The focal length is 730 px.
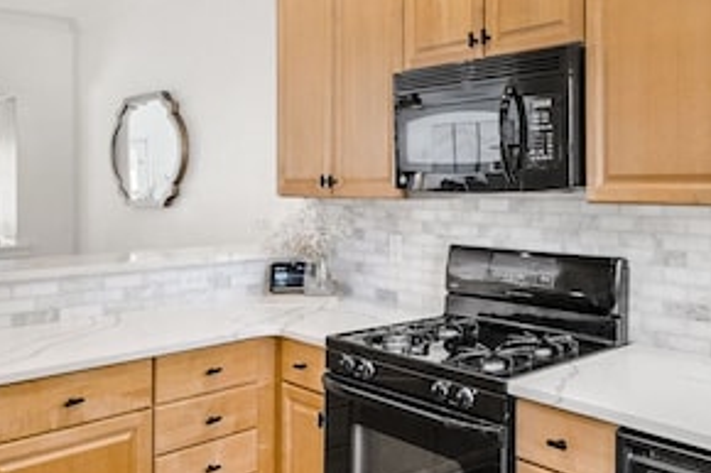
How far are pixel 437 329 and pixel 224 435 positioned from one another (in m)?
0.86

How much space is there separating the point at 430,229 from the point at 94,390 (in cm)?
132

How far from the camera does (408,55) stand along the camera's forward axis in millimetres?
2525

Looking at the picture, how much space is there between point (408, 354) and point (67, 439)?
107cm

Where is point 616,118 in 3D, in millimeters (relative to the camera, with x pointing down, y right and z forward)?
(-323, 720, 1906)

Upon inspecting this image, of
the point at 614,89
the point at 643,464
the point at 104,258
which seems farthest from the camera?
the point at 104,258

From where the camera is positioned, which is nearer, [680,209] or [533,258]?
[680,209]

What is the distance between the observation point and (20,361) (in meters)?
2.39

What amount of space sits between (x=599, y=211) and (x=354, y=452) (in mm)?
1108

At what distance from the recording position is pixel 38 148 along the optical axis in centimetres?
581

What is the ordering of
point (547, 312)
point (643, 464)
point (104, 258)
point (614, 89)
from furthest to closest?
point (104, 258) > point (547, 312) > point (614, 89) > point (643, 464)

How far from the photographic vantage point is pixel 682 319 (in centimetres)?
211

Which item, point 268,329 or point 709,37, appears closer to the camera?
point 709,37

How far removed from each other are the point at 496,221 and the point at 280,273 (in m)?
1.14

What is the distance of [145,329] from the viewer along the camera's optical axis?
111 inches

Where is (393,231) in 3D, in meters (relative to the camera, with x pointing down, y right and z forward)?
(-0.03, 0.18, 3.15)

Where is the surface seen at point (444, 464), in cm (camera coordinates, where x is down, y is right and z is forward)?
(64, 26, 209)

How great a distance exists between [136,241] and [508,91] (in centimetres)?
360

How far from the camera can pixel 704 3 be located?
1.68m

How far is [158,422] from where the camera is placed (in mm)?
2597

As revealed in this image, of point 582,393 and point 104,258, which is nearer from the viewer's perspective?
point 582,393

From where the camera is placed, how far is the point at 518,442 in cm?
190

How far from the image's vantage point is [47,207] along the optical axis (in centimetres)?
586
